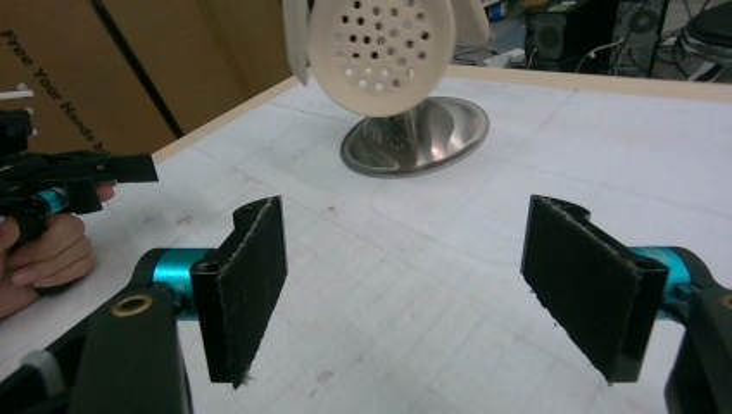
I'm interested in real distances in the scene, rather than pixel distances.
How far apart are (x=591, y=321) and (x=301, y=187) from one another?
303mm

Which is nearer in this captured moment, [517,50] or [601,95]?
[601,95]

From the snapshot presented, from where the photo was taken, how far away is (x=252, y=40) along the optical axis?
1.876 m

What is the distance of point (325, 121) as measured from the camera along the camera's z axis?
457 mm

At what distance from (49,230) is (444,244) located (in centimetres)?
31.1

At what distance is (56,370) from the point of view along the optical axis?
0.063 metres

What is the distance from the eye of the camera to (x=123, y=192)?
454 millimetres

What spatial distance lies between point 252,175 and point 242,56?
67.35 inches

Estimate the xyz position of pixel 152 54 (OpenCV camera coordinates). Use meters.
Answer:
(-0.940, -0.668, 1.640)

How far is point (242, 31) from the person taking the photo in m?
1.831

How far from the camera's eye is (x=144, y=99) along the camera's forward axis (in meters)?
1.679

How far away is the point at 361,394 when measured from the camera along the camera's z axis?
0.188 m

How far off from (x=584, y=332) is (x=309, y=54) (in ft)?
0.833

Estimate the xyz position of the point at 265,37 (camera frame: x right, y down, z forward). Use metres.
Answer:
(-0.517, -0.862, 1.906)

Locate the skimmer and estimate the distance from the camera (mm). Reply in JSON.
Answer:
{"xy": [380, 52], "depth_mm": 272}

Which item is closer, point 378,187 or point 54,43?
point 378,187

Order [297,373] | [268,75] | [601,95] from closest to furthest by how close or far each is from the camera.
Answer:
[297,373] → [601,95] → [268,75]

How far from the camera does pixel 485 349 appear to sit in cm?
18.9
